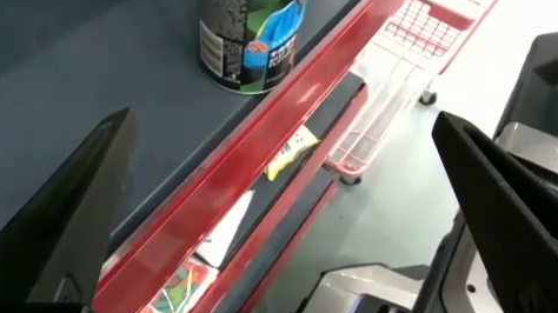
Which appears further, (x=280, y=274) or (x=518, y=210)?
(x=280, y=274)

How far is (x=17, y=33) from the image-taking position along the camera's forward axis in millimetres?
262

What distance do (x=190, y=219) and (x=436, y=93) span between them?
155.5 cm

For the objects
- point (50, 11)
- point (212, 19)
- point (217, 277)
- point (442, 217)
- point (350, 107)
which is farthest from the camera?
point (442, 217)

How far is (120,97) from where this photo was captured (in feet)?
0.805

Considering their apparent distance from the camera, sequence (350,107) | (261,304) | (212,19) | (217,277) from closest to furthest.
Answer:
(212,19) → (217,277) → (350,107) → (261,304)

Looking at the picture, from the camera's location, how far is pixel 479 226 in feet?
0.344

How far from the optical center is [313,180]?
1.181 meters

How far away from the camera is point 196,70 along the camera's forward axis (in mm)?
265

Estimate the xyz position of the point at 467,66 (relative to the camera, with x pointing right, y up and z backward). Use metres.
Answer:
(0.813, 0.390, -1.695)

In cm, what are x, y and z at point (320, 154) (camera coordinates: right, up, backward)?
(8.0, 0.3, -76.3)

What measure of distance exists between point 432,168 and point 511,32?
0.892 m

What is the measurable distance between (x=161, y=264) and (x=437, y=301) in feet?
0.856

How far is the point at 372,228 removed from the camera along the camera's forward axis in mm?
1289

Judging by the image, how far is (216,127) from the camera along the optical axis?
0.242 metres

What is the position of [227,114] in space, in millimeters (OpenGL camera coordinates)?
(-33, 27, -248)

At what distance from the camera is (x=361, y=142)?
1.279 meters

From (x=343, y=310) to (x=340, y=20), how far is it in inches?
30.32

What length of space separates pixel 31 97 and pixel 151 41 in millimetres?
88

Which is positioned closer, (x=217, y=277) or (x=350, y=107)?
(x=217, y=277)

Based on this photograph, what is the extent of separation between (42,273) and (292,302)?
112.4 centimetres

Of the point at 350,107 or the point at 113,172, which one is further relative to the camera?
the point at 350,107

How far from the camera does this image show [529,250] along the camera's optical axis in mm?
86
